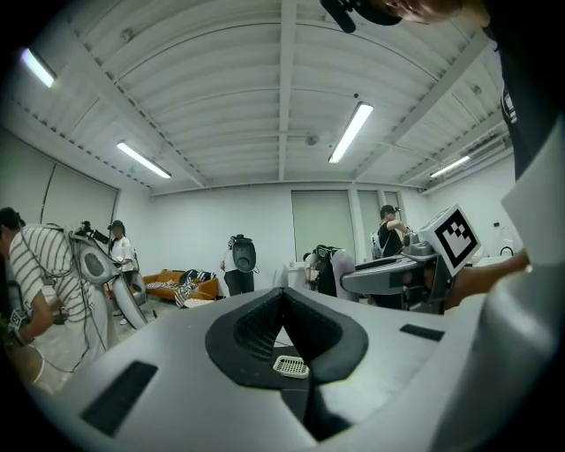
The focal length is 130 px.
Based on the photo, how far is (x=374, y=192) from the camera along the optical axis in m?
3.541

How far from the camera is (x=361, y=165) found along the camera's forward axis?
2782 millimetres

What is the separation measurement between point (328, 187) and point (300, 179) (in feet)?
2.741

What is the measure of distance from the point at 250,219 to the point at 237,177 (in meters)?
1.098

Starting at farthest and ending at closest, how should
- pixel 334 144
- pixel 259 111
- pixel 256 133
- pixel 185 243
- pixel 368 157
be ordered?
pixel 185 243
pixel 368 157
pixel 334 144
pixel 256 133
pixel 259 111

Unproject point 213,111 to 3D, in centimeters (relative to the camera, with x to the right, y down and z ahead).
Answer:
(-89.7, -150.9, 133.3)

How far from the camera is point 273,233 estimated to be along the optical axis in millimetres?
3096

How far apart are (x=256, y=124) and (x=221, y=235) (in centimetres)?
245.7

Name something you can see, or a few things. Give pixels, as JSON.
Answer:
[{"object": "dish", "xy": [289, 364]}]

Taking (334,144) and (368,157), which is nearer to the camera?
(334,144)

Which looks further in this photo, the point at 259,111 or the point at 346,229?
the point at 346,229

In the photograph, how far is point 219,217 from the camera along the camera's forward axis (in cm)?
312.7

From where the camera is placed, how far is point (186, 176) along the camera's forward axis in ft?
9.281

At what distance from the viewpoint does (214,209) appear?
3155mm

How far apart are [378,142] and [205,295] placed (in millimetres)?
4280

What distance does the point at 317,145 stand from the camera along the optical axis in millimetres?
2191

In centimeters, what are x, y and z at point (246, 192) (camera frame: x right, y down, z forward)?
(-86.3, -84.4, 325.0)

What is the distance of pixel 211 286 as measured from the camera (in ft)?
8.446
